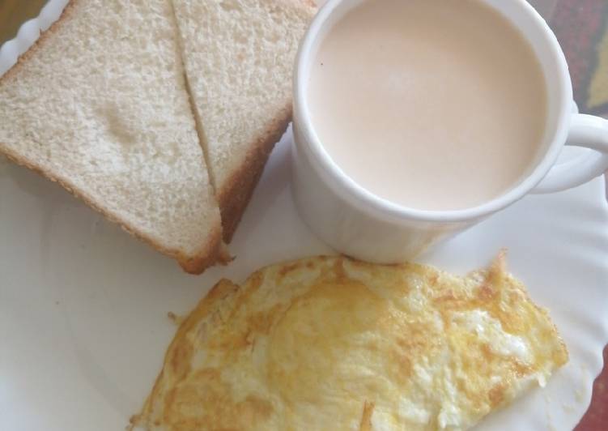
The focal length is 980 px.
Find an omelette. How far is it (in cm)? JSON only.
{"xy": [351, 352], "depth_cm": 33.4}
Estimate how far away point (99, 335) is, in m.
0.34
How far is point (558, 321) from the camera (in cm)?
35.4
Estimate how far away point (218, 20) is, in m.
0.34
